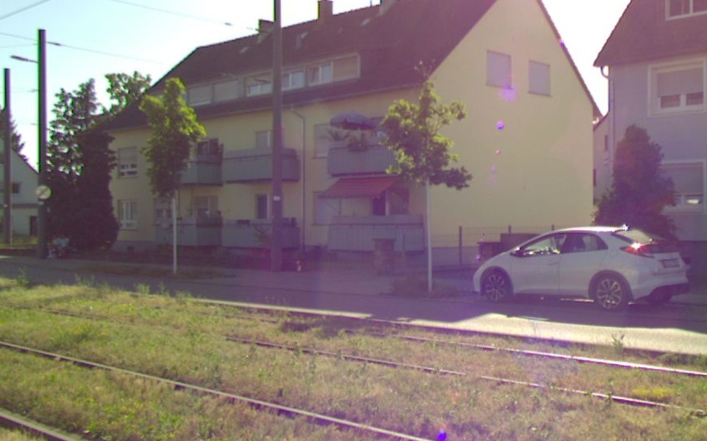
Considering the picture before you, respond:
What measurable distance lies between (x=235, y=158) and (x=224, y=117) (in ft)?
6.21

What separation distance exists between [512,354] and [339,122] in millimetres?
25842

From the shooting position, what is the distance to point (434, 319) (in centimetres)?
1525

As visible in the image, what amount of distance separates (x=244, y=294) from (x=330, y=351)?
12978mm

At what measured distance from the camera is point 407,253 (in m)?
30.9

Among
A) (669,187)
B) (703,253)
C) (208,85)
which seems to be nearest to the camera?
(669,187)

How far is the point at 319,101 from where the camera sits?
35.8 m

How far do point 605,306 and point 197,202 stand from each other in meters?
31.1

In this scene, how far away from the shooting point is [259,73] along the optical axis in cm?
4383

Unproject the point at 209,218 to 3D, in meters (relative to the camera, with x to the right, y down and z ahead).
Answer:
(-6.75, -0.10, 42.42)

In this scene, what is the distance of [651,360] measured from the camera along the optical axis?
9.45 metres

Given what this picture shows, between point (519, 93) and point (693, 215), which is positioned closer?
point (693, 215)

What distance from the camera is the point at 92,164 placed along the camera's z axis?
44.0 meters

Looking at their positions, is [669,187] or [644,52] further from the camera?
[644,52]

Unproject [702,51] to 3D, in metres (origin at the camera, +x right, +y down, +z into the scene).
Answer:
(9.67, -4.55, 22.58)

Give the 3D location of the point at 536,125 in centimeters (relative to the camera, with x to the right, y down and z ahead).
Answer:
(780, -394, 3571)

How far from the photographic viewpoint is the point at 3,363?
9.85 meters

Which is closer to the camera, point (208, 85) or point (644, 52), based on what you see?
point (644, 52)

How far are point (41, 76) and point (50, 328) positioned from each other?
2975 cm

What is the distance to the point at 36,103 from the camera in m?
40.5

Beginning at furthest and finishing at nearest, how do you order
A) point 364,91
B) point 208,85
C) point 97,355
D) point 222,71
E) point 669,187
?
point 222,71 → point 208,85 → point 364,91 → point 669,187 → point 97,355

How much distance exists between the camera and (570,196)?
122 ft

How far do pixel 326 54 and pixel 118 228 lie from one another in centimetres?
1629
